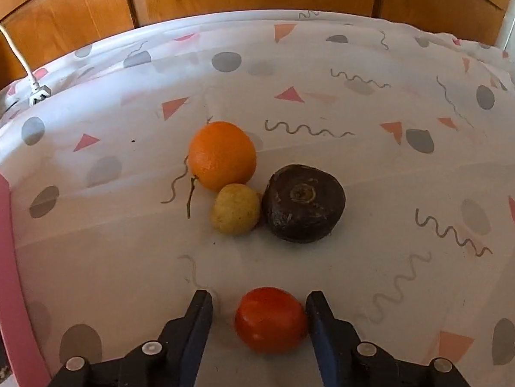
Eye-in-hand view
Question: In image coordinates where y increases downward, which object has the smaller y value: the red tomato at pixel (271, 320) or the small yellow fruit at pixel (235, 209)?
Answer: The small yellow fruit

Question: If this photo were flipped upside down, would the dark round fruit at pixel (303, 203) appear above the red tomato at pixel (271, 320)?
Answer: No

